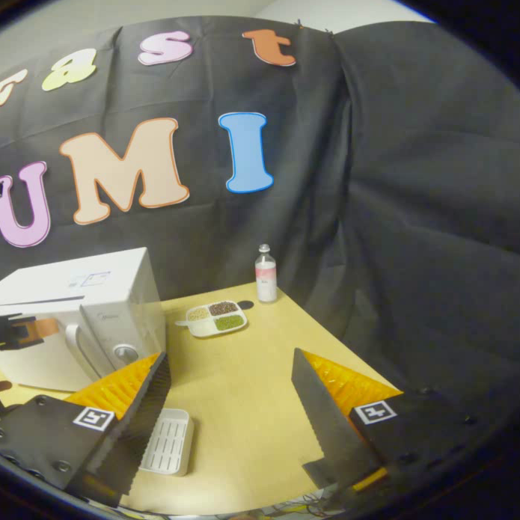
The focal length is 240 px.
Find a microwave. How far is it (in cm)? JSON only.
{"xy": [94, 292], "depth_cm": 34.8}
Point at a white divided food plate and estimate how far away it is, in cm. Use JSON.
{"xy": [214, 319], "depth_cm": 63.8}
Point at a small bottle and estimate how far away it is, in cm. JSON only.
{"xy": [267, 290], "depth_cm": 68.1}
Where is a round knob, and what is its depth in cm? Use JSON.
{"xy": [124, 352], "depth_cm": 34.2}
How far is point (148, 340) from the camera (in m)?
0.39
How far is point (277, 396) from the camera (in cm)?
36.3
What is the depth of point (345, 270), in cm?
87.8
